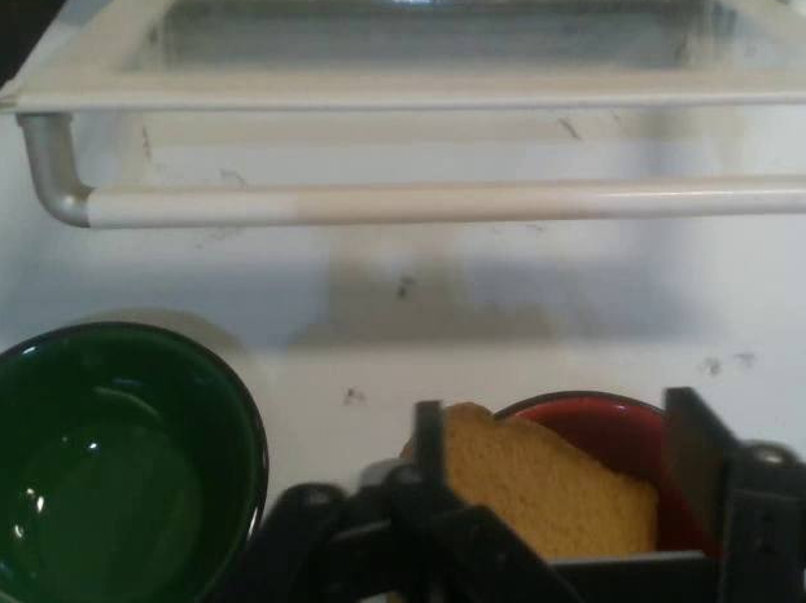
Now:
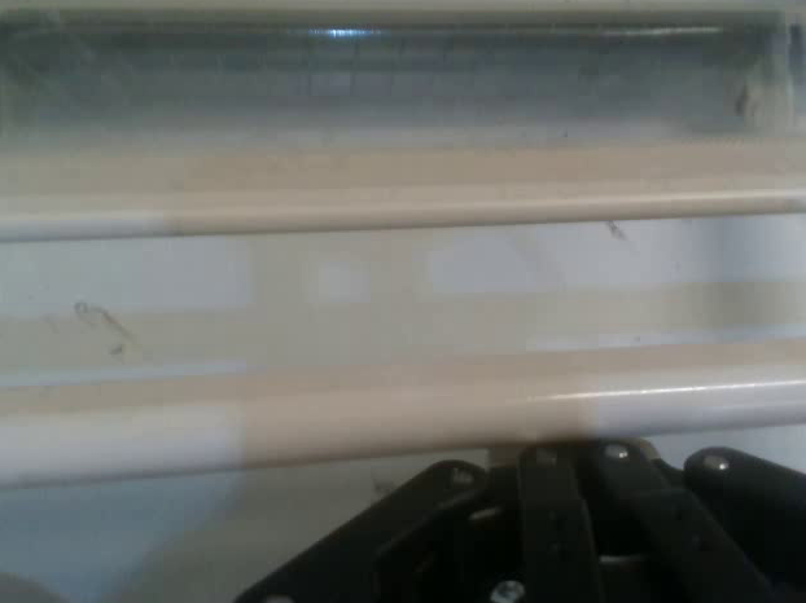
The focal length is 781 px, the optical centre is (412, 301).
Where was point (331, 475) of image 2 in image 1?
[378, 274]
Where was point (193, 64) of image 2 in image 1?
[293, 14]
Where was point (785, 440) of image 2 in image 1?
[676, 263]
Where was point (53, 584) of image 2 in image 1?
[215, 318]
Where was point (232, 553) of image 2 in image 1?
[318, 309]
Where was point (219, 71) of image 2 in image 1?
[311, 19]
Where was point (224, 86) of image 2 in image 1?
[314, 29]
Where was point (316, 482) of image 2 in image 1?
[369, 278]
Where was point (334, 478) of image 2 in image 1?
[380, 276]
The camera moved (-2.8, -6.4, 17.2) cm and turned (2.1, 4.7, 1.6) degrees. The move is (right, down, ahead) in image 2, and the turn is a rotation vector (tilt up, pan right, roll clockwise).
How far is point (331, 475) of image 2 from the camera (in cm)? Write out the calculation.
Same point in image 1: (378, 274)
Lens distortion: small
With the camera's turn undone = (378, 274) rotated by (-2.1, -4.7, -1.6) degrees = (313, 304)
Parallax in y = 304 - 475 = -171 px
Pixels from centre = 304 - 301 = 3 px
Depth = (focal length * move down - pixels from centre * move ahead) / parallax = (781 * (-6.4) - 3 * 17.2) / (-171) = (-4998.4 - 51.6) / (-171) = -5050 / (-171) = 29.5 cm
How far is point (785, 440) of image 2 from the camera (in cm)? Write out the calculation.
Same point in image 1: (676, 263)
Lens distortion: small
With the camera's turn undone = (676, 263) rotated by (-2.1, -4.7, -1.6) degrees = (605, 286)
Parallax in x = 605 - 785 = -180 px
Pixels from centre = 605 - 412 = 193 px
Depth = (focal length * move right - pixels from centre * move ahead) / parallax = (781 * (-2.8) - 193 * 17.2) / (-180) = (-2186.8 - 3319.6) / (-180) = -5506.4 / (-180) = 30.6 cm
